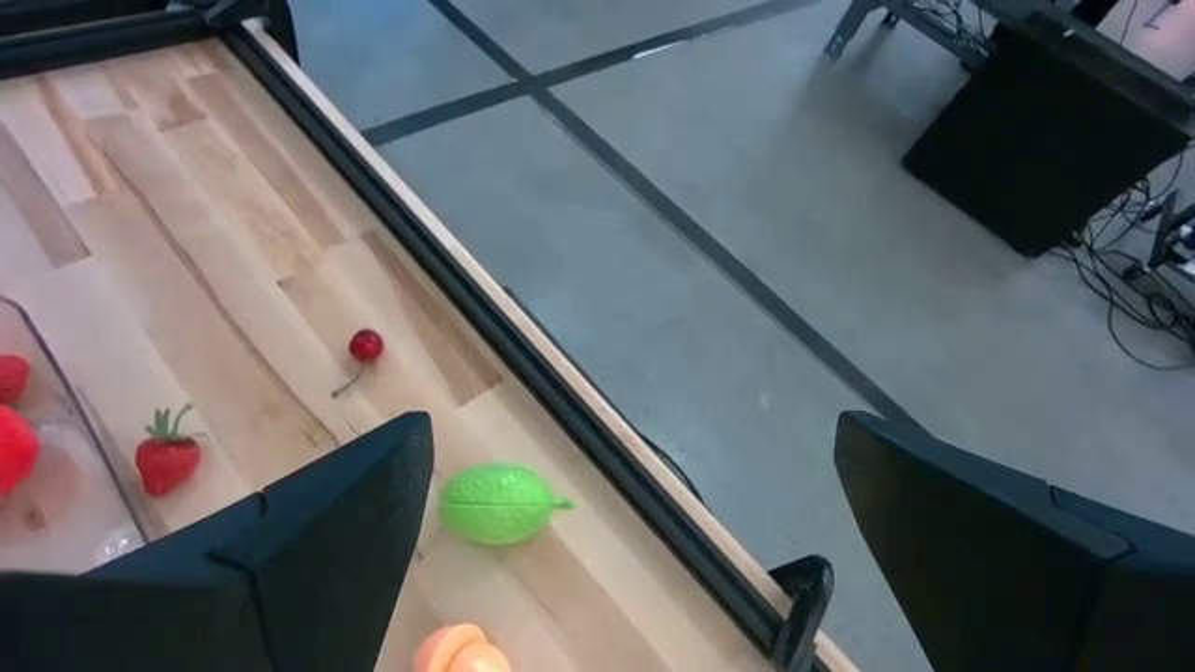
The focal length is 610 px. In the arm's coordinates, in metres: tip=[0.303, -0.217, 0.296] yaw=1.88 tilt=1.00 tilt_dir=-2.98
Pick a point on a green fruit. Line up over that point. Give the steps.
Green fruit: at (499, 504)
Where the gripper would land: (492, 664)
Offset right in the picture ≈ -0.007 m
Offset up in the picture ≈ 0.079 m
Picture right, in the arm's axes = (cos(yaw), sin(yaw)) = (cos(1.88), sin(1.88)) = (-0.304, 0.953)
Picture up, in the arm's axes = (-sin(yaw), cos(yaw)) = (-0.953, -0.304)
Move = offset right * picture right + offset up * picture up = -0.007 * (-0.304, 0.953) + 0.079 * (-0.953, -0.304) = (-0.073, -0.031) m
Goal = tip + move = (0.303, -0.217) + (-0.073, -0.031) = (0.230, -0.248) m
Length of the move = sqrt((-0.073)^2 + (-0.031)^2) = 0.079 m
Lined up before the move (within 0.02 m)? 0.079 >= 0.02, so no
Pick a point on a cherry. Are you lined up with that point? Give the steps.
Cherry: at (365, 346)
Where the gripper would land: (492, 664)
Offset right in the picture ≈ -0.109 m
Offset up in the picture ≈ 0.190 m
Picture right, in the arm's axes = (cos(yaw), sin(yaw)) = (cos(1.88), sin(1.88)) = (-0.304, 0.953)
Picture up, in the arm's axes = (-sin(yaw), cos(yaw)) = (-0.953, -0.304)
Move = offset right * picture right + offset up * picture up = -0.109 * (-0.304, 0.953) + 0.190 * (-0.953, -0.304) = (-0.148, -0.162) m
Goal = tip + move = (0.303, -0.217) + (-0.148, -0.162) = (0.155, -0.379) m
Length of the move = sqrt((-0.148)^2 + (-0.162)^2) = 0.219 m
Lined up (within 0.02 m)? 0.219 >= 0.02, so no
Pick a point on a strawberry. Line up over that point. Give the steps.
Strawberry: at (167, 458)
Where the gripper would land: (492, 664)
Offset right in the picture ≈ -0.198 m
Offset up in the picture ≈ 0.094 m
Picture right, in the arm's axes = (cos(yaw), sin(yaw)) = (cos(1.88), sin(1.88)) = (-0.304, 0.953)
Picture up, in the arm's axes = (-sin(yaw), cos(yaw)) = (-0.953, -0.304)
Move = offset right * picture right + offset up * picture up = -0.198 * (-0.304, 0.953) + 0.094 * (-0.953, -0.304) = (-0.029, -0.217) m
Goal = tip + move = (0.303, -0.217) + (-0.029, -0.217) = (0.274, -0.434) m
Length of the move = sqrt((-0.029)^2 + (-0.217)^2) = 0.219 m
Lined up before the move (within 0.02 m)? 0.219 >= 0.02, so no
